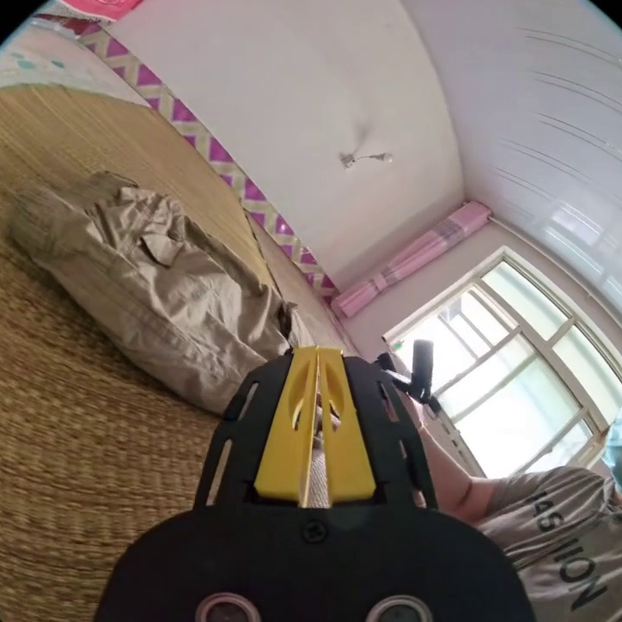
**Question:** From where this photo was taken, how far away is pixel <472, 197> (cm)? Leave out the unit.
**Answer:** 359.7

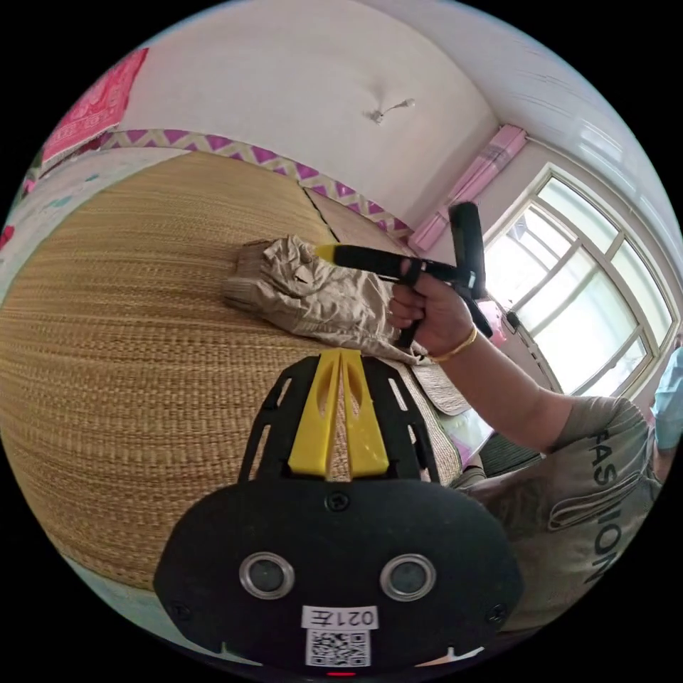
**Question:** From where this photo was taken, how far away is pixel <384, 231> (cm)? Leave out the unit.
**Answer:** 282.0

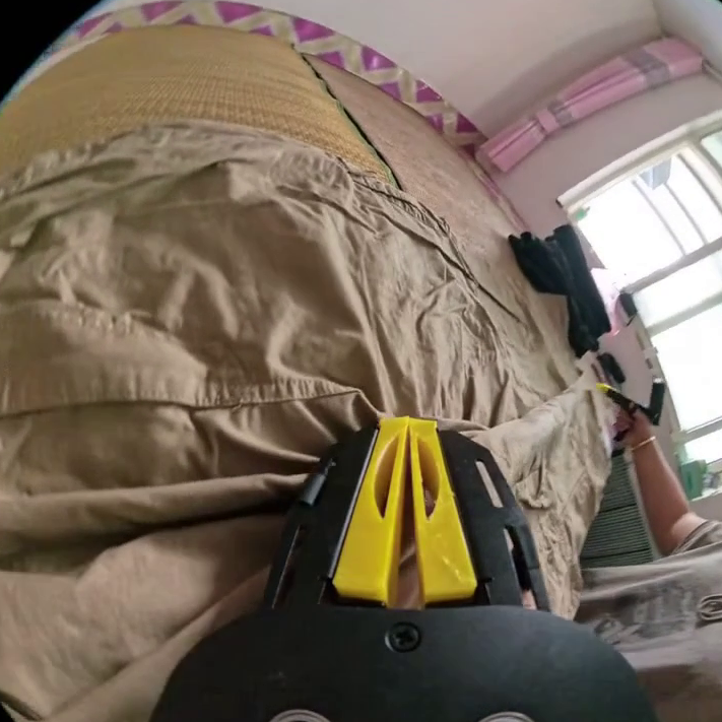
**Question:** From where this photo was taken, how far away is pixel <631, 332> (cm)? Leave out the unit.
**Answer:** 181.5

